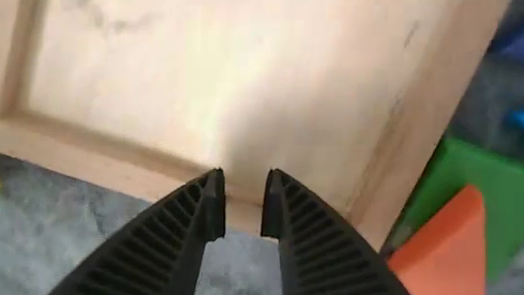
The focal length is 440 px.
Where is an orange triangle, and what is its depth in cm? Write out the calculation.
Location: (438, 256)
Edges: (426, 223), (485, 288)
Size in the image = sqrt((485 - 426)^2 + (288 - 223)^2) = 88 px
Physical size: about 2.5 cm
Distance from the camera = focal length * physical size / size in the image = 440 * 2.5 / 88 = 12.5 cm
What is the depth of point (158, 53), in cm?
11.9
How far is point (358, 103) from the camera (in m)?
0.123
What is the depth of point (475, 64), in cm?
11.3
